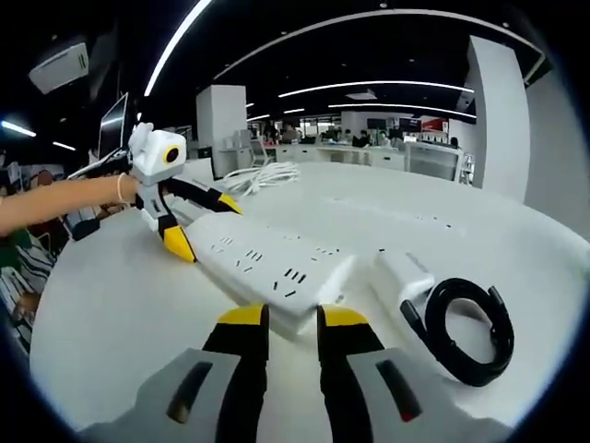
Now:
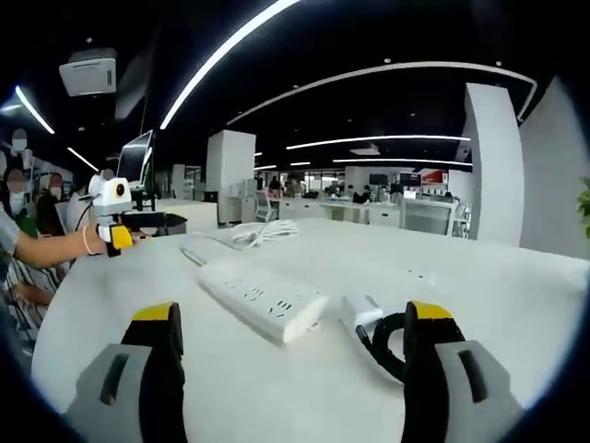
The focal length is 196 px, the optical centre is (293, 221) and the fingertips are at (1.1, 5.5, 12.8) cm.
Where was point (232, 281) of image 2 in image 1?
[220, 243]
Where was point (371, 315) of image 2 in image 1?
[420, 284]
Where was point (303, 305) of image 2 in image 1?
[324, 277]
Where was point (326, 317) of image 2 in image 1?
[353, 284]
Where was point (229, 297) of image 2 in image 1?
[217, 266]
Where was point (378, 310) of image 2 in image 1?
[428, 277]
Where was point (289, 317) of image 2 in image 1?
[303, 295]
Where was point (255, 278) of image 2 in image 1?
[252, 238]
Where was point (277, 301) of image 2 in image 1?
[283, 270]
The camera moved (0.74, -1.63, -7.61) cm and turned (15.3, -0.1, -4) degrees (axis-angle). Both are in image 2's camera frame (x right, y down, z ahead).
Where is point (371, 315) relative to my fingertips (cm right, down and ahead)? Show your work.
Same point in image 1: (420, 284)
Lens distortion: too large to triangulate
Depth by eye: about 17.1 cm
Right of the camera: about 7.8 cm
Down from the camera: about 9.5 cm
From the fingertips = (right, down, depth) - fingertips = (7.8, 9.5, 17.1) - (1.1, 5.5, 12.8) = (6.7, 4.0, 4.3) cm
Between the fingers? no
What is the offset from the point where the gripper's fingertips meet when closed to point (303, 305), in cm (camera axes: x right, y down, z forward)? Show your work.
Same point in image 1: (324, 277)
Lens distortion: too large to triangulate
Depth by eye: about 19.8 cm
Right of the camera: about 1.1 cm
Down from the camera: about 9.1 cm
From the fingertips = (right, down, depth) - fingertips = (1.1, 9.1, 19.8) - (1.1, 5.5, 12.8) = (0.0, 3.6, 7.0) cm
Between the fingers? no
